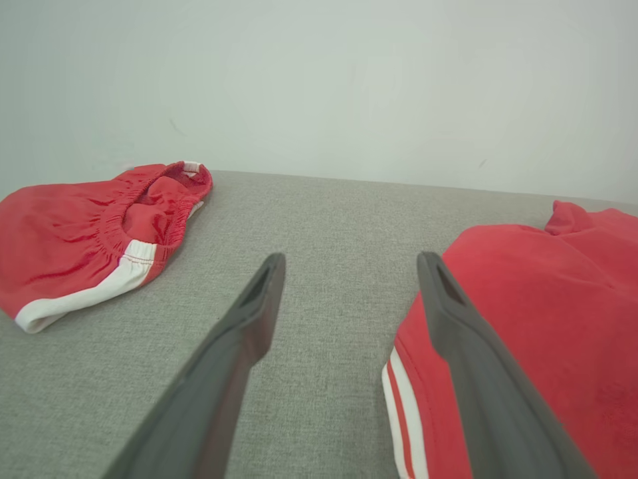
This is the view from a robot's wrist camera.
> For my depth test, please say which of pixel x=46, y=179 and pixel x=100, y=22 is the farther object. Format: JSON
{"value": "pixel x=46, y=179"}
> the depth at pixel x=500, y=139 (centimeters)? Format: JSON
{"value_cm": 58.9}
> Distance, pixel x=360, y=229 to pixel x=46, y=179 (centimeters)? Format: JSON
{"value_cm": 73.4}
